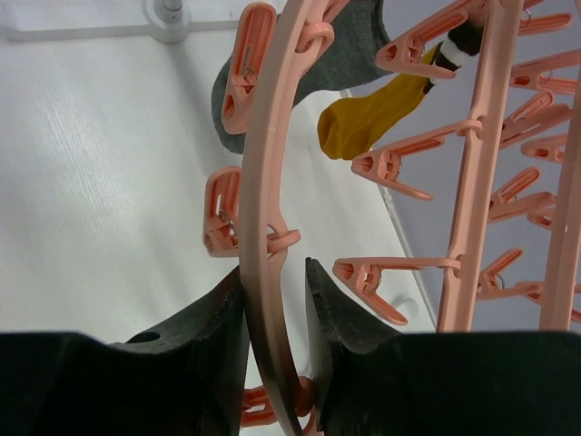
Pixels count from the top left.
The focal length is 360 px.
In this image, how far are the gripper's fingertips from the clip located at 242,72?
0.082 meters
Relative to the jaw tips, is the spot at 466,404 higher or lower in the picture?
lower
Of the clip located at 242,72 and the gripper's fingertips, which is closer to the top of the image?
the clip located at 242,72
